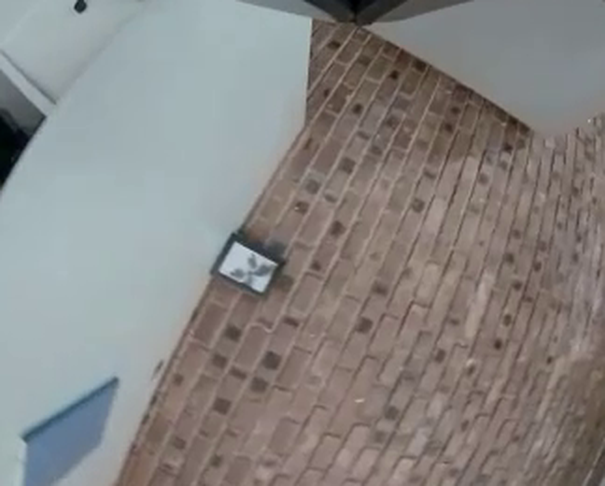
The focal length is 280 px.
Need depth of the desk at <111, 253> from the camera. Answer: Somewhere near 28.0 cm.
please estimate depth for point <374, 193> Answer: I'd estimate 74.3 cm.
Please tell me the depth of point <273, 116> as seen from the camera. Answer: 49.9 cm from the camera.
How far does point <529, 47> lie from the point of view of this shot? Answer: I'd estimate 43.1 cm.
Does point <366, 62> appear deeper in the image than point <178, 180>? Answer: yes
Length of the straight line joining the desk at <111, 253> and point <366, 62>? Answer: approx 85.0 cm
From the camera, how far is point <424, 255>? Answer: 73.8 cm or so.
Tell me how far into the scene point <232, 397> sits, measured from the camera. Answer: Close to 72.8 cm.
